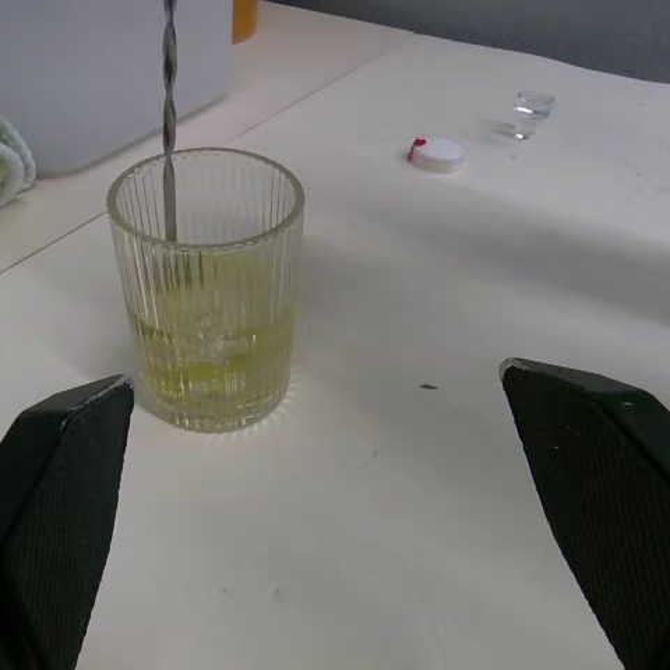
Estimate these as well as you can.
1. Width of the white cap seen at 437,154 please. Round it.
Roughly 0.04 metres
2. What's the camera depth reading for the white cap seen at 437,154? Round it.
Roughly 0.39 metres
